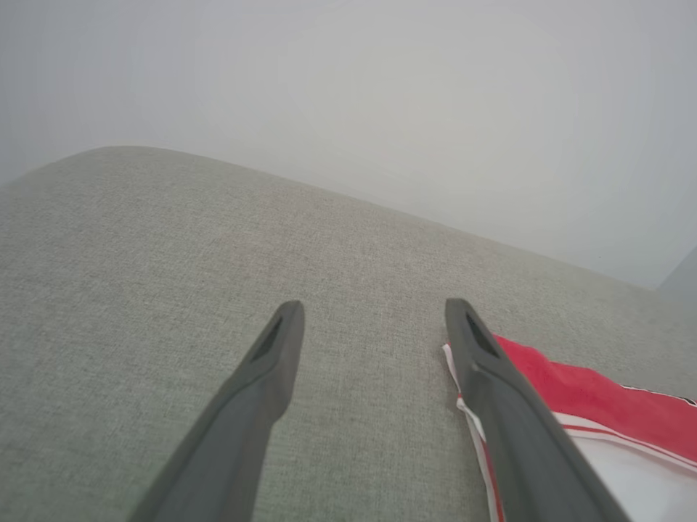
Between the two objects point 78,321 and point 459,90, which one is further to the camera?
point 459,90

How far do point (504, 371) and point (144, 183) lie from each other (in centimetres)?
37.3

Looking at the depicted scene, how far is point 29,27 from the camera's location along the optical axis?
536 millimetres

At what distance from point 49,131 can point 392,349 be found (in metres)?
0.737

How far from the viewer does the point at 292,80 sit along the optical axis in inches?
21.32

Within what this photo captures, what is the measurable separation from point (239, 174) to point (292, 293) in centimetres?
22.2

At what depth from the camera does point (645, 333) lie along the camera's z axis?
325 millimetres

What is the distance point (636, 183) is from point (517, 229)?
0.213 metres

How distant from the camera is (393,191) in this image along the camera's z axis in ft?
2.049

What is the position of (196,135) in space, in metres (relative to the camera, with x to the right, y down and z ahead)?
(-0.251, -0.210, 0.606)

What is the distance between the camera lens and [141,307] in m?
0.227

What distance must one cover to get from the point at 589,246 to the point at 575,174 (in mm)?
161

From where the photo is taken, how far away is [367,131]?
1.874ft

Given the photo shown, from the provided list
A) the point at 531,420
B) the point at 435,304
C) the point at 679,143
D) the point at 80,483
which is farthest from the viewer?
the point at 679,143

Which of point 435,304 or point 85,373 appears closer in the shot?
point 85,373

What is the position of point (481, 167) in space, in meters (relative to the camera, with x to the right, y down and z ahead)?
(0.225, -0.160, 0.584)

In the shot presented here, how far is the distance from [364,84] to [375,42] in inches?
2.32

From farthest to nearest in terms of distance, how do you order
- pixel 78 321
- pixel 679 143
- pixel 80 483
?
pixel 679 143, pixel 78 321, pixel 80 483

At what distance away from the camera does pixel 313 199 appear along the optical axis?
405 millimetres

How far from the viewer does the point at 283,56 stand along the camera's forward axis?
0.524 meters

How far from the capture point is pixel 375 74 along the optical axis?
0.522m

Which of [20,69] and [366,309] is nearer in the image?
[366,309]

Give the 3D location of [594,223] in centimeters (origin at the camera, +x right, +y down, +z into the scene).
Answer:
(45.7, -6.9, 61.9)
